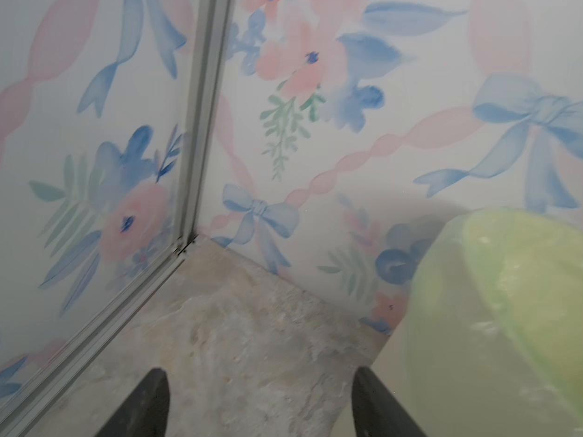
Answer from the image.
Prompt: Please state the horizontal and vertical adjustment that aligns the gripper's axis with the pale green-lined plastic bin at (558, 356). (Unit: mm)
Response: right 303 mm, down 187 mm

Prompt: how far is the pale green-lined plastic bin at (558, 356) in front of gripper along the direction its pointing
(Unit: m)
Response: 0.155 m

